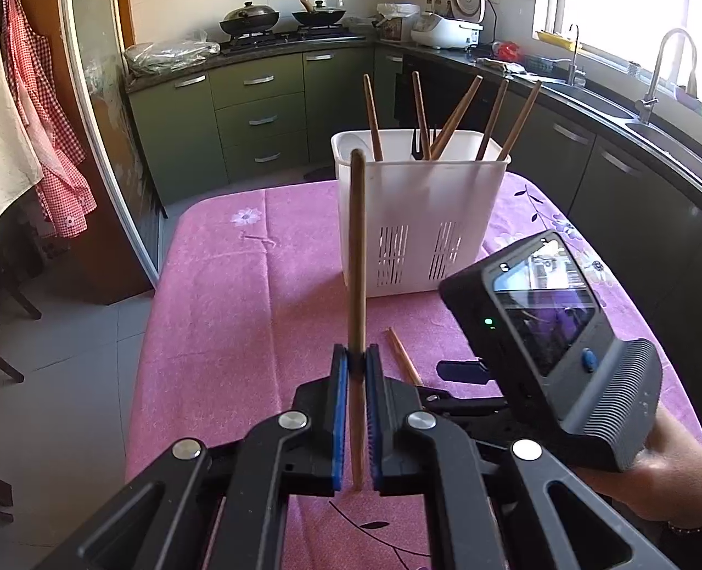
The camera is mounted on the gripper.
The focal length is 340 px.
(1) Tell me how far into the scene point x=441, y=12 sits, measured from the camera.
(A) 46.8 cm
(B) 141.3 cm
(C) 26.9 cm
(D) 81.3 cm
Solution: B
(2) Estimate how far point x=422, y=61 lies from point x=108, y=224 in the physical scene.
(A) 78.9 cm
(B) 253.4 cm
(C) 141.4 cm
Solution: C
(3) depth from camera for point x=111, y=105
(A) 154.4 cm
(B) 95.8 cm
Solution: B
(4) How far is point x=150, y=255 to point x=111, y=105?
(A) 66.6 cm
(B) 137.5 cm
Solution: A
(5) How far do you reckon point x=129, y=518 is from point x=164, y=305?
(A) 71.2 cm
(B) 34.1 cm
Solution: B
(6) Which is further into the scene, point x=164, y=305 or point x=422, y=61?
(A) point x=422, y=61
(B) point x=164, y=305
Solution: A
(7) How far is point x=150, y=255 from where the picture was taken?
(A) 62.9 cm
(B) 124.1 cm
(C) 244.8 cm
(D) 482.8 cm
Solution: B
